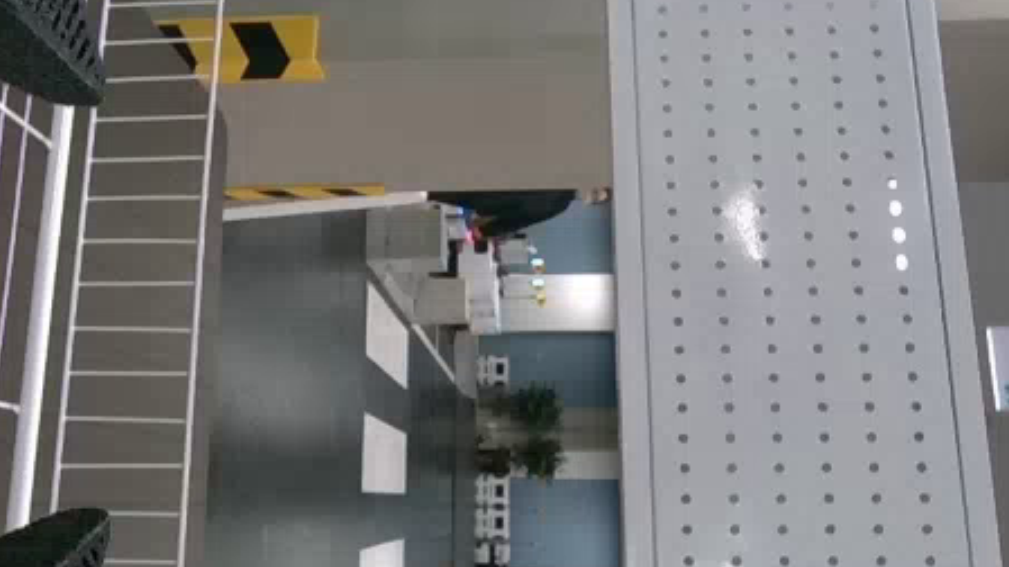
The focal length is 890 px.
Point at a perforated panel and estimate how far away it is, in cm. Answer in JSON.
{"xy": [801, 284], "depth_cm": 49.4}
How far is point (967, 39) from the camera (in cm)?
161.1
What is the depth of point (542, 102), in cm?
187.5
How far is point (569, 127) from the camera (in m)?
1.985
